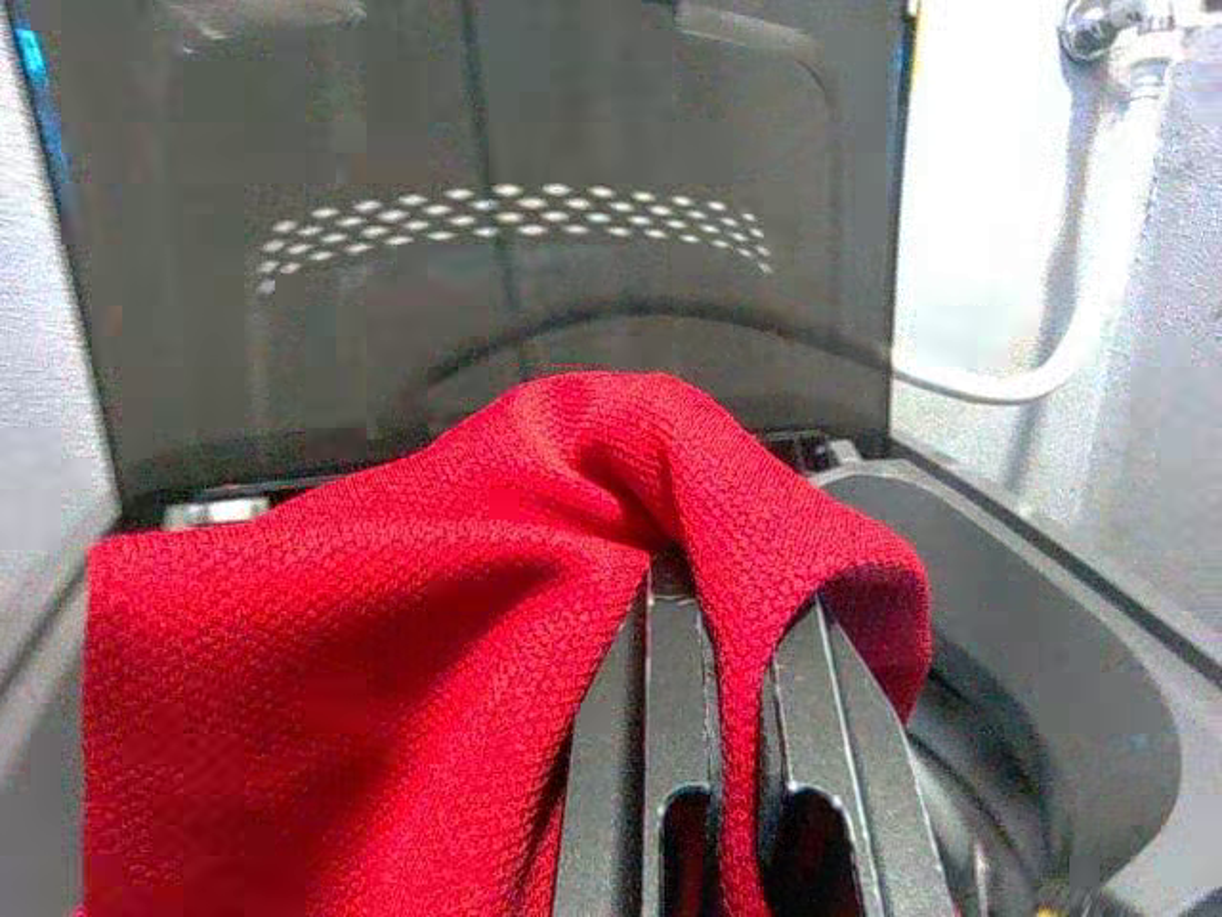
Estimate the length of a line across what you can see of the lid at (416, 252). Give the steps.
Real span ≈ 40.2 cm
Endpoints: (71, 252), (892, 252)
Span in the image = 892 - 71 = 821 px
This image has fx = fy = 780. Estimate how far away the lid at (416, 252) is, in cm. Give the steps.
Distance = focal length * real span / span in the image = 780 * 40.2 / 821 = 38.2 cm
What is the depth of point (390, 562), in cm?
9.4
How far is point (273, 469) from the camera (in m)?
0.384
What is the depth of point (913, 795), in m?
0.065
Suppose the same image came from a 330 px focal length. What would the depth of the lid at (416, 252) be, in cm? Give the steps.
Distance = focal length * real span / span in the image = 330 * 40.2 / 821 = 16.2 cm
